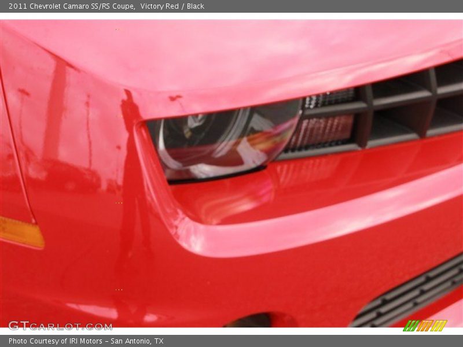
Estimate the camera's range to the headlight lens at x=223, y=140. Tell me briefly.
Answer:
1.73 m.
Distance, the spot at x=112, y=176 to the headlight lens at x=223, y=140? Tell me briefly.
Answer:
It's about 0.23 m.
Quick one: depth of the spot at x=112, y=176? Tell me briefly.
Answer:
I'd estimate 1.63 m.
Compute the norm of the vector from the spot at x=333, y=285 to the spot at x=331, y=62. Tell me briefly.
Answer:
They're about 0.42 m apart.
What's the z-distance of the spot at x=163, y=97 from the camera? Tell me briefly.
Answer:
The spot at x=163, y=97 sits about 1.62 m away.
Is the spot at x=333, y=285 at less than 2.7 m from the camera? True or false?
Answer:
True.
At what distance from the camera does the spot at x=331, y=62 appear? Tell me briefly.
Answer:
Maybe 1.72 m.
